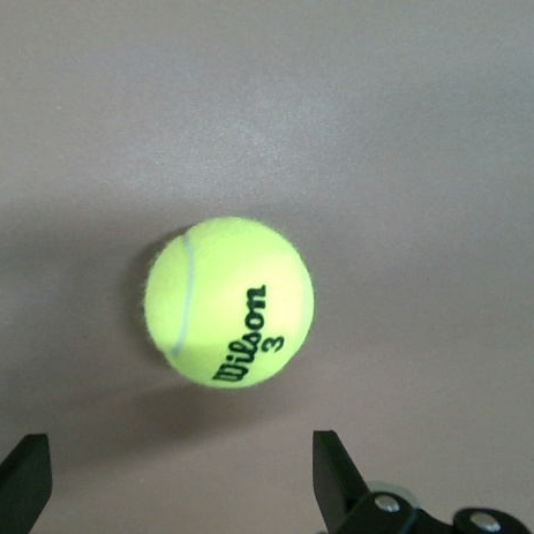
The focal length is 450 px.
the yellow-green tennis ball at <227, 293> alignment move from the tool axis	right by 1 inch, up by 2 inches
